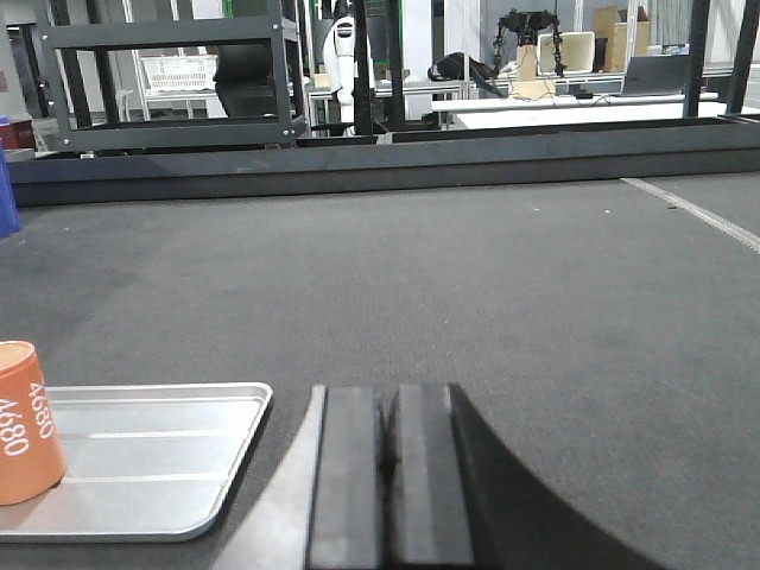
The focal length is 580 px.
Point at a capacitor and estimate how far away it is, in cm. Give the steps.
Pixel: (26, 420)
Edges: (32, 344), (32, 498)
Span in the image = 498 - 344 = 154 px
Physical span ≈ 8.8 cm
Distance from the camera = focal length * physical span / span in the image = 580 * 8.8 / 154 = 33.1 cm
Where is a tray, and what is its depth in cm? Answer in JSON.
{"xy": [144, 464], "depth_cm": 36.2}
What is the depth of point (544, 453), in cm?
35.5
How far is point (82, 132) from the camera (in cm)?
174.3
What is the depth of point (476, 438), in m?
0.09
